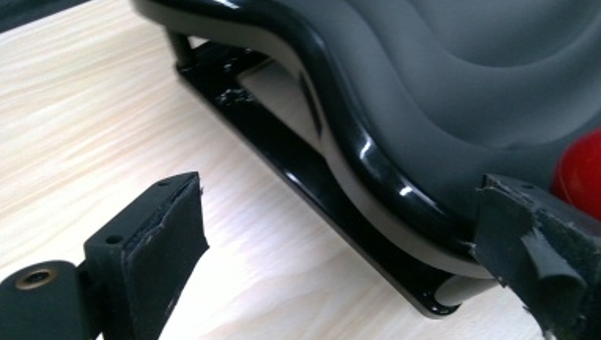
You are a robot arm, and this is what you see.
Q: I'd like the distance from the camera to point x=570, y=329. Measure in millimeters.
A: Depth: 65 millimeters.
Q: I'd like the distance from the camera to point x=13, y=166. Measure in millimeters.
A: Depth: 246 millimeters.
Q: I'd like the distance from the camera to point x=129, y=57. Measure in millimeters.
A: Depth: 301 millimeters.
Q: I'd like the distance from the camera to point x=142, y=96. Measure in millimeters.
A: Depth: 278 millimeters.
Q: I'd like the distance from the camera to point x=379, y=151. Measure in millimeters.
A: Depth: 99 millimeters.
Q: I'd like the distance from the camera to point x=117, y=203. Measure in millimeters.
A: Depth: 229 millimeters.
